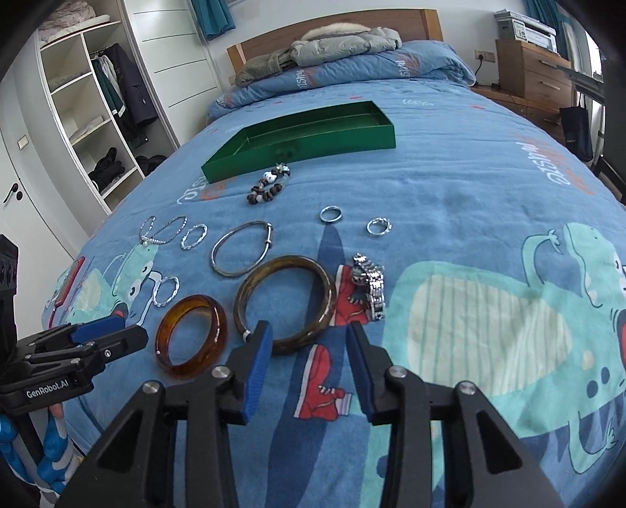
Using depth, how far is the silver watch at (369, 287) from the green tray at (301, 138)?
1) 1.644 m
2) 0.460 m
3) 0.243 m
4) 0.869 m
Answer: 3) 0.243 m
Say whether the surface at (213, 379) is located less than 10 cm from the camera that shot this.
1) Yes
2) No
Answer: 1) Yes
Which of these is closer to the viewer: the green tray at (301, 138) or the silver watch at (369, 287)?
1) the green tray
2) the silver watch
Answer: 2) the silver watch
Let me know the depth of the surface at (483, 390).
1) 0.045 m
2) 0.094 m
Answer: 2) 0.094 m
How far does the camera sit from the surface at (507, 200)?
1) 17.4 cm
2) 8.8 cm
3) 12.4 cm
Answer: 1) 17.4 cm
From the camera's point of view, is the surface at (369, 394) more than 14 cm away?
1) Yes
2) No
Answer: 2) No
